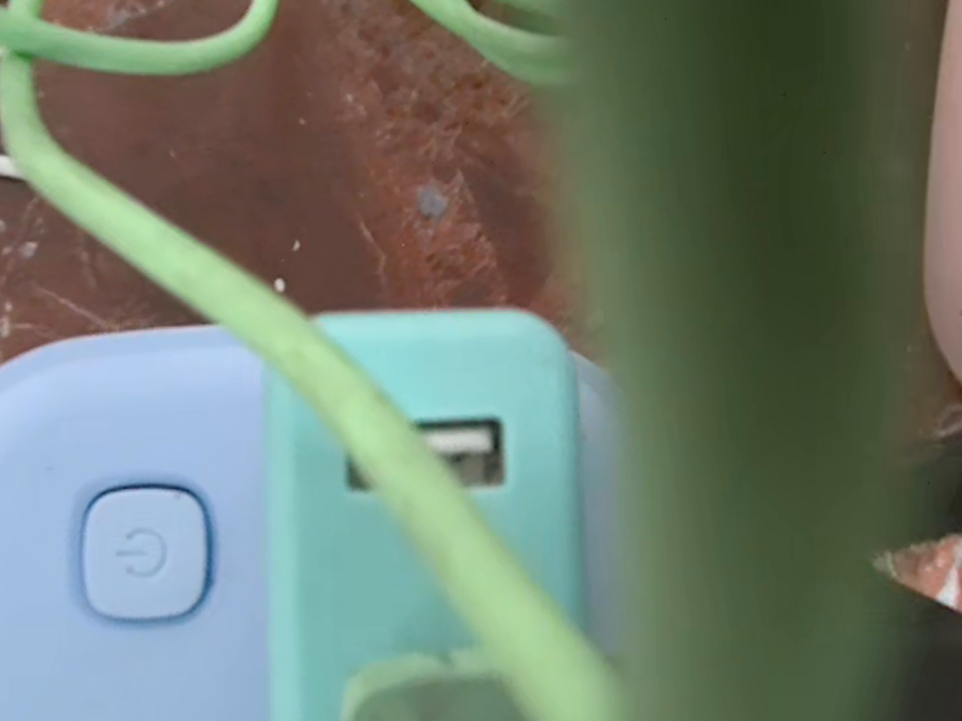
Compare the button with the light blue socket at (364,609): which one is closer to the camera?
light blue socket

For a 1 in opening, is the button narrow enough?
Yep

